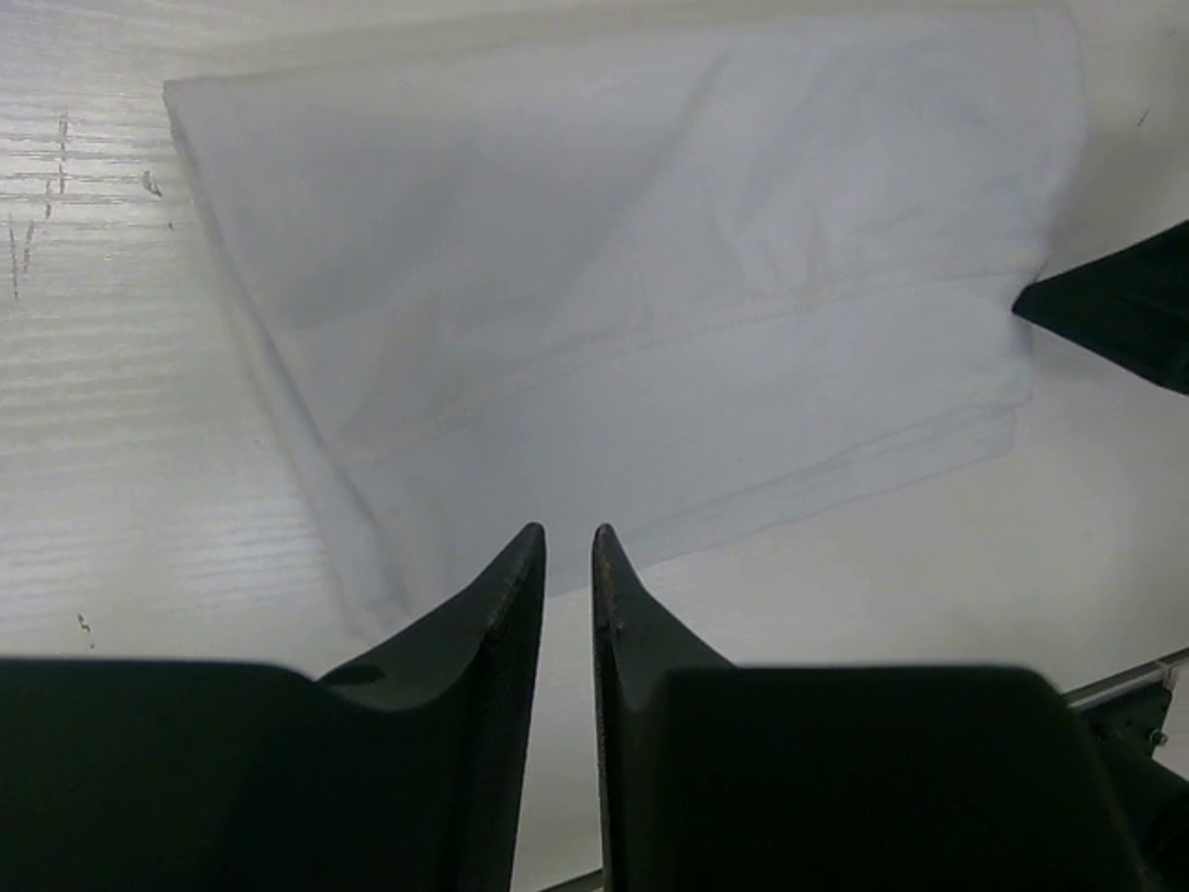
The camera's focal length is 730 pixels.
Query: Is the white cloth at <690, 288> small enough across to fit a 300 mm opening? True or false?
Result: true
